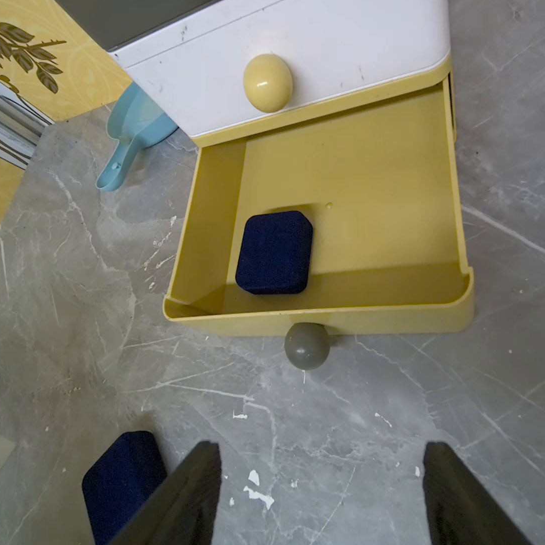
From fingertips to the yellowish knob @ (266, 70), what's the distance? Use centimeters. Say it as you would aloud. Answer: eighteen centimetres
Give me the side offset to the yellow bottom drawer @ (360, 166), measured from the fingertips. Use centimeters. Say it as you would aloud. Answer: three centimetres to the right
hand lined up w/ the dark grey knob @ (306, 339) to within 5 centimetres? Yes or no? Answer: yes
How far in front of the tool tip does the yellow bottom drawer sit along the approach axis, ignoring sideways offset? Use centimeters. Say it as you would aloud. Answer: twenty-two centimetres
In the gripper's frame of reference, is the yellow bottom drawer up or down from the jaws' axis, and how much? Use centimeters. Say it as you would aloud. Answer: three centimetres up
